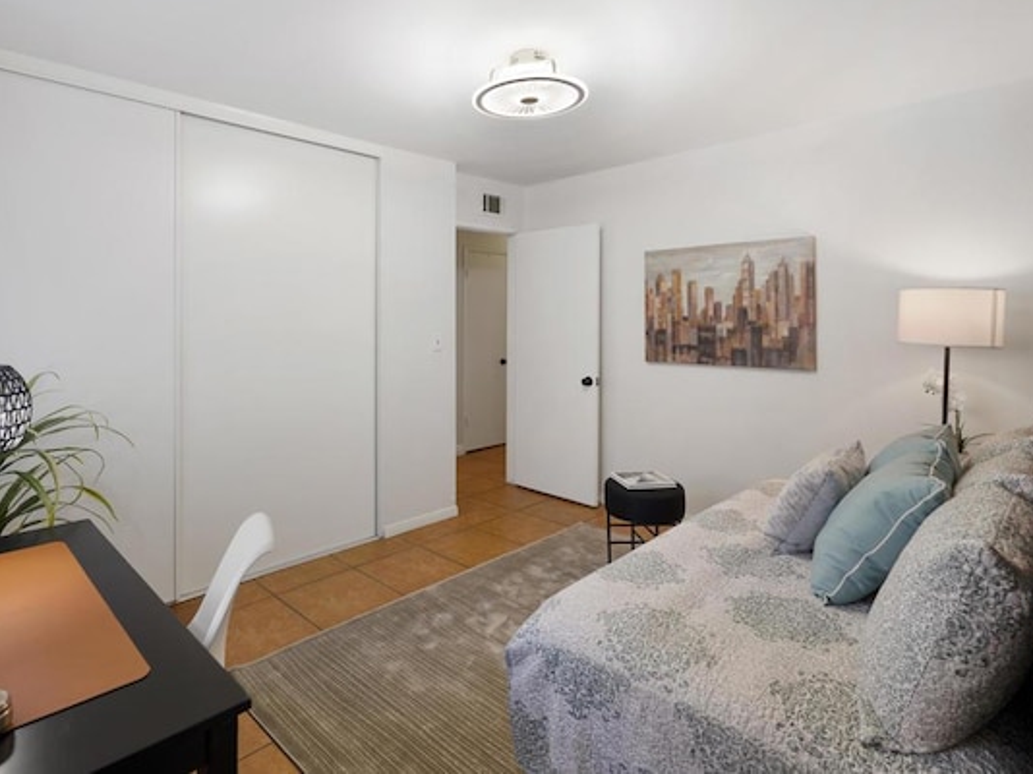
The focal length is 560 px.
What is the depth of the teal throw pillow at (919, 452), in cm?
201.3
